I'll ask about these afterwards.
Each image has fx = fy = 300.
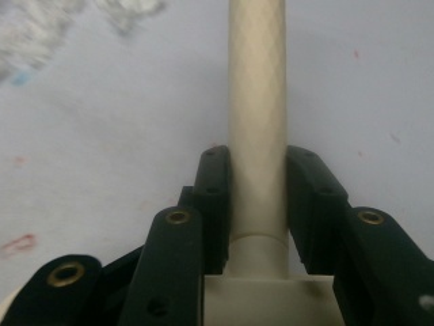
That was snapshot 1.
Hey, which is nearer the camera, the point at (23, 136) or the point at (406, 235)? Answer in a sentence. Of the point at (406, 235) and the point at (23, 136), the one nearer the lens is the point at (406, 235).
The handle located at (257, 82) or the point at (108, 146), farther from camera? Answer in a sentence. Checking the handle located at (257, 82) against the point at (108, 146), the farther from the camera turns out to be the point at (108, 146).
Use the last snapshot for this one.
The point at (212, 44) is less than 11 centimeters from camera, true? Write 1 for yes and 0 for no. 0
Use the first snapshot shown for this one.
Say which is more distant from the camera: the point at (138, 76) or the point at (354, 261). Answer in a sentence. Measured from the camera, the farther of the point at (138, 76) and the point at (354, 261) is the point at (138, 76).
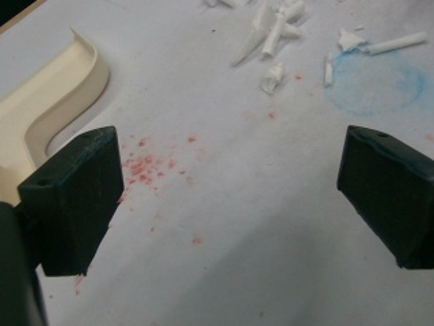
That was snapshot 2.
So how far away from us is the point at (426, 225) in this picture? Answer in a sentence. The distance between the lens and the point at (426, 225) is 6.9 centimeters.
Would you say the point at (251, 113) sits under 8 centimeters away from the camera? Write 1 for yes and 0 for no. 0
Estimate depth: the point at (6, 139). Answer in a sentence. Looking through the camera, the point at (6, 139) is about 22.5 centimeters away.
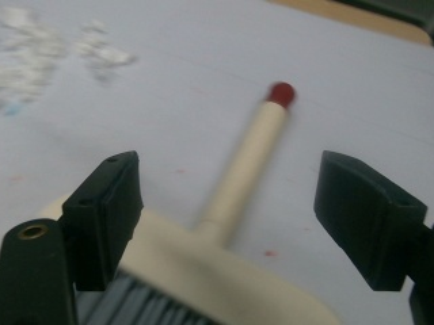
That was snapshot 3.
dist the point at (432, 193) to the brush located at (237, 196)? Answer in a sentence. A straight line from the point at (432, 193) to the brush located at (237, 196) would be 13.3 centimeters long.
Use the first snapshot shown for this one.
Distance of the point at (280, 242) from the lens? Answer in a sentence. The point at (280, 242) lies at roughly 9.0 centimeters from the camera.
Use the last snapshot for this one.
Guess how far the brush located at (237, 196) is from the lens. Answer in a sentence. The camera's distance to the brush located at (237, 196) comes out to 18.1 centimeters.
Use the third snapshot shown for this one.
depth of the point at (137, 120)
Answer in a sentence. From where the picture was taken, the point at (137, 120) is about 20.7 centimeters away.
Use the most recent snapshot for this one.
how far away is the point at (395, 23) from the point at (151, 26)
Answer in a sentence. Going straight from the point at (151, 26) to the point at (395, 23) covers 25.6 centimeters.
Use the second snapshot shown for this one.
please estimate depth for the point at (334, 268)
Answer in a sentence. The point at (334, 268) appears at a camera distance of 11.1 centimeters.
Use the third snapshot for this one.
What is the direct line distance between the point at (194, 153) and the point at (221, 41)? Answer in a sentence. The 3D distance between the point at (194, 153) and the point at (221, 41) comes to 12.9 centimeters.
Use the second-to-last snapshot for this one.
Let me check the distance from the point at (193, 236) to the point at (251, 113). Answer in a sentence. A straight line from the point at (193, 236) to the point at (251, 113) would be 7.4 centimeters long.
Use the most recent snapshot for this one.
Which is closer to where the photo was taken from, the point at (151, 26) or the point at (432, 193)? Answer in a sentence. Of the two, the point at (151, 26) and the point at (432, 193), the one nearest the camera is the point at (432, 193).
